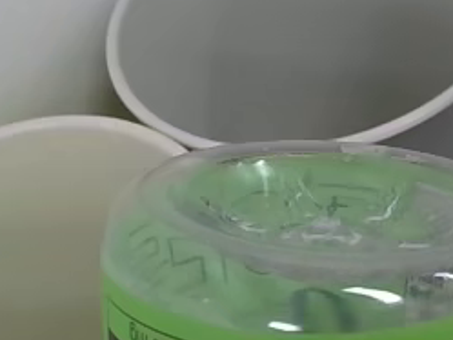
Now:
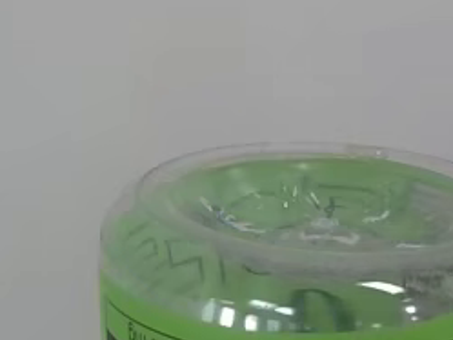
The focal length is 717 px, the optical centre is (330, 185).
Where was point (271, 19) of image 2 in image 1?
out of view
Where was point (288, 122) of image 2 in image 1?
out of view
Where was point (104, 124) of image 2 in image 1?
out of view
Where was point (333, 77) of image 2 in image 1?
out of view
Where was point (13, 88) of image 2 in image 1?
out of view
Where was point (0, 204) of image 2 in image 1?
out of view
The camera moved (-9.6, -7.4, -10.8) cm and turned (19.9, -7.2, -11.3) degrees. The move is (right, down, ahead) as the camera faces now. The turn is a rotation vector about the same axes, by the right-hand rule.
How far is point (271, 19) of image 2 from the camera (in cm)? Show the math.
Same point in image 1: out of view, so can't triangulate
Depth by eye ≈ 38.8 cm
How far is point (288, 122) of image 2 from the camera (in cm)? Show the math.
Same point in image 1: out of view, so can't triangulate
Depth by eye ≈ 41.7 cm
